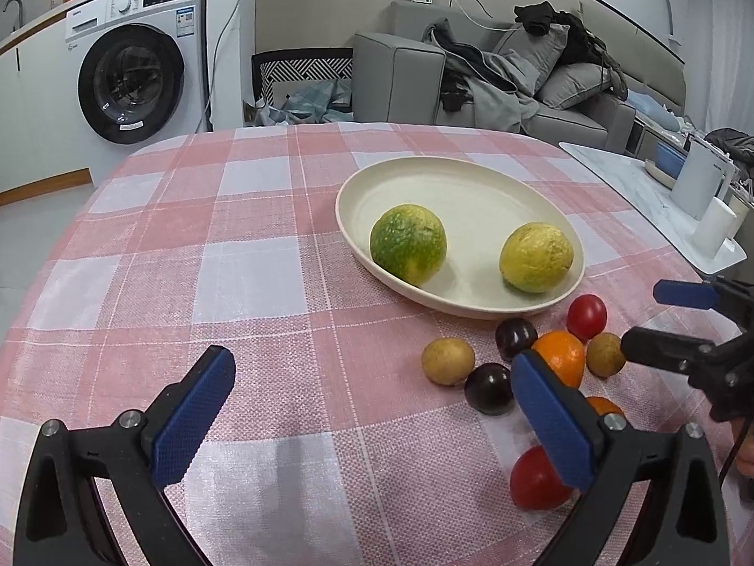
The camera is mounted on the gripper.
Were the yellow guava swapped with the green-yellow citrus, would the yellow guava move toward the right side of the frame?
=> No.
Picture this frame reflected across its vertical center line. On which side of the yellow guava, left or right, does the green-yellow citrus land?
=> Right.
